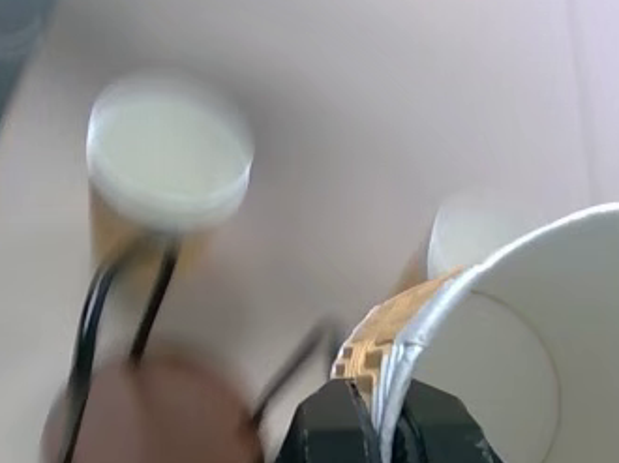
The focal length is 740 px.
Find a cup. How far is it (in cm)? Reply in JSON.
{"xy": [167, 141], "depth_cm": 34.3}
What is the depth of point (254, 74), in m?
0.490
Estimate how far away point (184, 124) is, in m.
0.345
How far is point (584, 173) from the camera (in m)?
0.567
